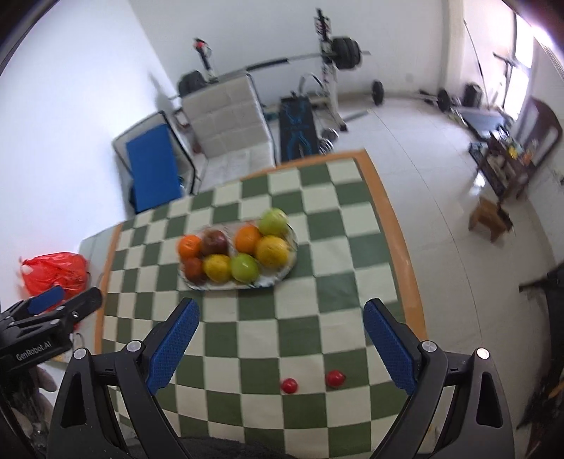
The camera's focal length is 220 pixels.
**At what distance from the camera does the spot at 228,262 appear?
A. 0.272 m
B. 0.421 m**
B.

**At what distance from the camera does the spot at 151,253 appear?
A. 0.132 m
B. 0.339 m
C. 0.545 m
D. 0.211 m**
C.

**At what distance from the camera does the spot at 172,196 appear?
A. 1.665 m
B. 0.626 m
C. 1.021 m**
C.

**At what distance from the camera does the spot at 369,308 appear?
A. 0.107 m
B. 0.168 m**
A.

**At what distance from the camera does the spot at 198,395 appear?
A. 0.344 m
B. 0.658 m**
A.

